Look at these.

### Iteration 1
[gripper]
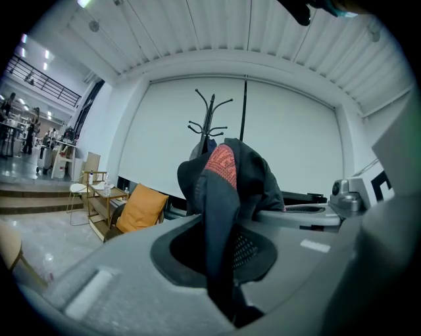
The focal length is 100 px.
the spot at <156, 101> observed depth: 132.6 cm

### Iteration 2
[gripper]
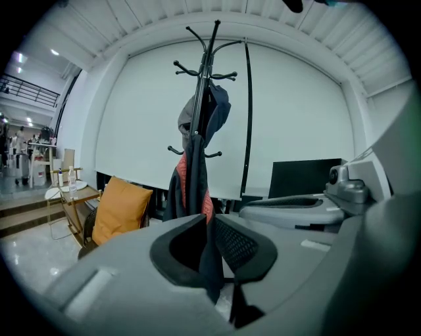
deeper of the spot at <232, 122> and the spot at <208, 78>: the spot at <232, 122>
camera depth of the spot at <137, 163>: 77.2 cm
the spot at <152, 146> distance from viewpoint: 75.9 cm
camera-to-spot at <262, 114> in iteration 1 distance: 107.7 cm
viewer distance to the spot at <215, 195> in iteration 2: 72.6 cm
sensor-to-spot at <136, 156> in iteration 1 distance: 124.1 cm
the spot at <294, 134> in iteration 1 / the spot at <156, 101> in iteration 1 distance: 208.2 cm
